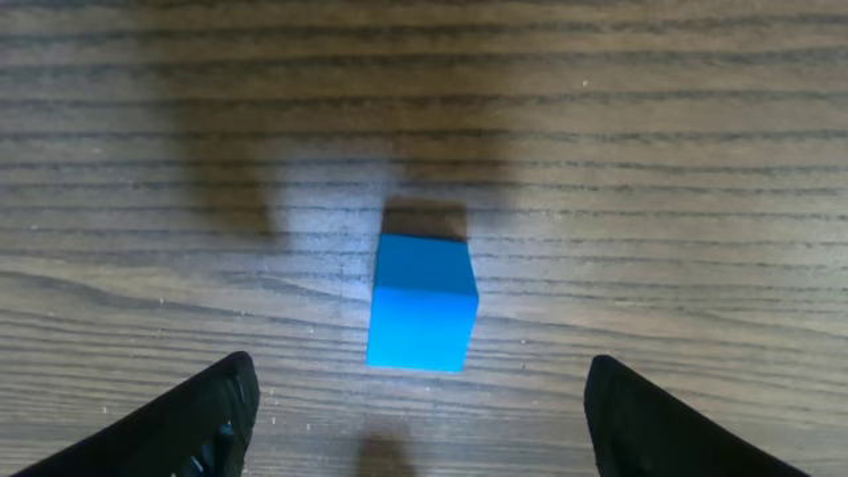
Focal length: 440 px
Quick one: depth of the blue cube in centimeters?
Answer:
10.4cm
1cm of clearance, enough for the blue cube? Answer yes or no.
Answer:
no
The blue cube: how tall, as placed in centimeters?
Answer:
2.8cm
